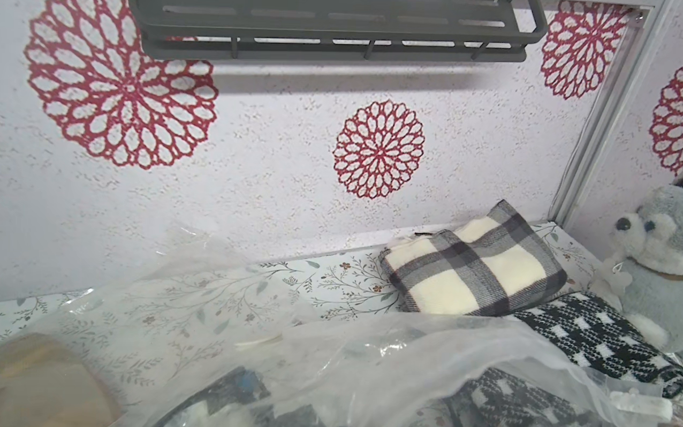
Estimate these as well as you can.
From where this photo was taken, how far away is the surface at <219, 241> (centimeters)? 62.7 centimeters
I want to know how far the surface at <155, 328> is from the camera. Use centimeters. 51.5 centimeters
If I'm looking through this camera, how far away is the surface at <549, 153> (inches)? 28.3 inches
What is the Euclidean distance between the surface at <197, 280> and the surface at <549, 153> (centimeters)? 70.5 centimeters
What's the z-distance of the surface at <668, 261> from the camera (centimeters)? 42.4 centimeters
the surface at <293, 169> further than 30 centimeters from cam yep
